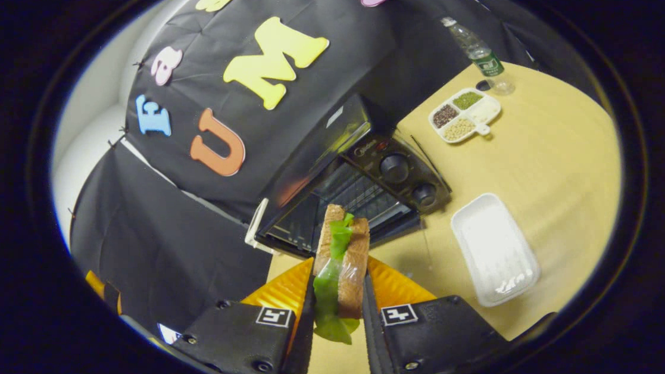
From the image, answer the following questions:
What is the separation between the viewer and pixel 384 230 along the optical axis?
337 mm

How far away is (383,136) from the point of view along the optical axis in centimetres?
20.6

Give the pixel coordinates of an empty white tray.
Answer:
(494, 249)

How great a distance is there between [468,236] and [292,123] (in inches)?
25.74

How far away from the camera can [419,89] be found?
1.657 ft

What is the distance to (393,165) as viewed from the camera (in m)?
0.223

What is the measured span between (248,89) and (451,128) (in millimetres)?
655

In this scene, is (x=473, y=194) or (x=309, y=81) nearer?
(x=473, y=194)

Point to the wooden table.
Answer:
(542,159)

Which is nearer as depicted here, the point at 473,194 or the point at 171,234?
the point at 473,194

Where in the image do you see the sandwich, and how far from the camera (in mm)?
(340,267), 108 mm

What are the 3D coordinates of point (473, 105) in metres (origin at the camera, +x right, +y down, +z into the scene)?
(0.311, -0.201, 0.299)

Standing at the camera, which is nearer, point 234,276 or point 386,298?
point 386,298

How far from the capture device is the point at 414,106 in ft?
1.806

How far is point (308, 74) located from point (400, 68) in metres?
0.301

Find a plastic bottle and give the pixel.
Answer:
[477, 55]

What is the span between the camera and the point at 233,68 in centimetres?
49.5

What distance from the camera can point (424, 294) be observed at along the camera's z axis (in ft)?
0.250

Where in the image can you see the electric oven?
[358, 183]

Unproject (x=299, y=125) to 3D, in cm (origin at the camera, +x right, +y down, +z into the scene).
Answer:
(-12.1, -25.3, 65.7)

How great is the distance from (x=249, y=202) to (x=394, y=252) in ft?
2.984

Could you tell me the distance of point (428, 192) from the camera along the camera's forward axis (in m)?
0.249
